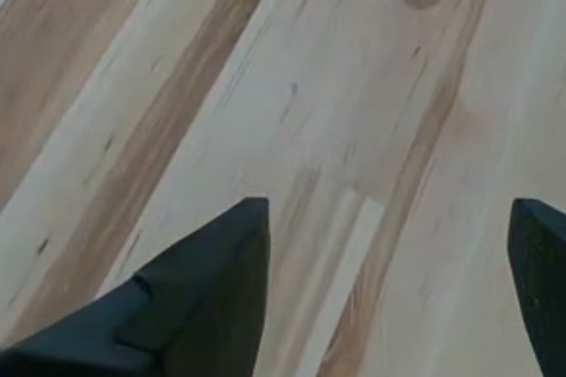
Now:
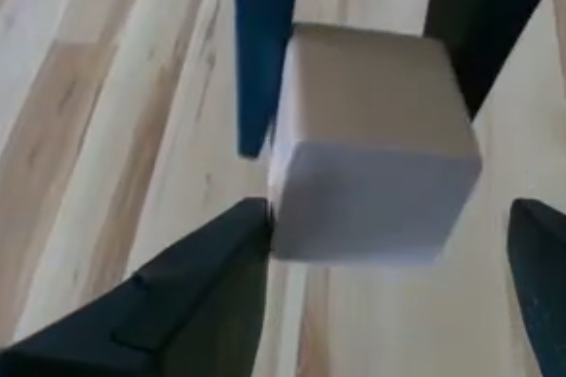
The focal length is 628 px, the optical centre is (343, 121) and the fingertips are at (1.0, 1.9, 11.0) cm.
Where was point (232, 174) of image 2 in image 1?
[325, 92]
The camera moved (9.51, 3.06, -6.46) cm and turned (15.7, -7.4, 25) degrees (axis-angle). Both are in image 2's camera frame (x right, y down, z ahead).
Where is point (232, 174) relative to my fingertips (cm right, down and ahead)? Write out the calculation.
Same point in image 1: (325, 92)
Lens distortion: small
With the camera's turn undone = (325, 92) rotated by (-15.7, 7.4, -25) degrees = (432, 254)
Parallax in x = 432 - 232 = 200 px
Pixels from centre = 432 - 343 = 89 px
Depth = (focal length * move right - pixels from centre * move ahead) / parallax = (628 * 9.51 - 89 * (-6.46)) / 200 = (5972.28 - (-574.94)) / 200 = 6547.22 / 200 = 32.7 cm
Right of the camera = (x - centre x) * depth / focal length = (232 - 343) * 32.7 / 628 = -5.8 cm
Down from the camera = (y - centre y) * depth / focal length = (174 - 121) * 32.7 / 628 = 2.8 cm
From the fingertips = (right, down, depth) - fingertips = (-5.8, 2.8, 32.7) - (1.0, 1.9, 11.0) = (-6.8, 0.9, 21.7) cm
Between the fingers? no
